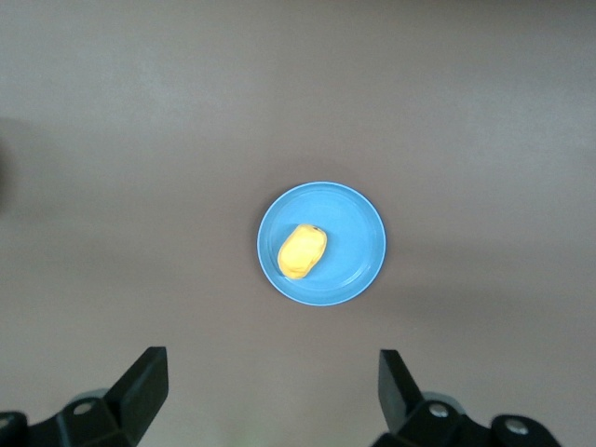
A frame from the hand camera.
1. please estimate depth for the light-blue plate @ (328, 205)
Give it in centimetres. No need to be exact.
Estimated at 57 cm.
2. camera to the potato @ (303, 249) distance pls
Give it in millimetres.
530 mm, roughly.
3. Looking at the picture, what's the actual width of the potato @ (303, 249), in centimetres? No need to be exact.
Probably around 6 cm.
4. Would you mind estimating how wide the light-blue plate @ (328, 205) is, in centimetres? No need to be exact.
Best guess: 20 cm.
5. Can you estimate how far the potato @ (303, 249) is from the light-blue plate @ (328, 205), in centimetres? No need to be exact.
approx 8 cm
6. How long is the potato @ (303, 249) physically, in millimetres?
Looks like 89 mm.
